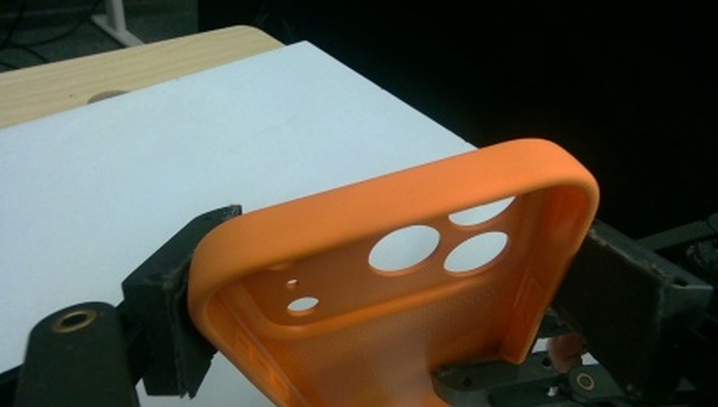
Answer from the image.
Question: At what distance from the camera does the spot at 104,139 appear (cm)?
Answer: 27.6 cm

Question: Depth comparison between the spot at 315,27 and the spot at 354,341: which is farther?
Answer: the spot at 315,27

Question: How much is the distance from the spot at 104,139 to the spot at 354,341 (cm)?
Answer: 27.8 cm

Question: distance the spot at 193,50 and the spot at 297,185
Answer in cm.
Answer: 25.2 cm

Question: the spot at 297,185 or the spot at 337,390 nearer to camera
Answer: the spot at 337,390

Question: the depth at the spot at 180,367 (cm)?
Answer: 6.6 cm

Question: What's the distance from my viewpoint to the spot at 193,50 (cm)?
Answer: 43.0 cm

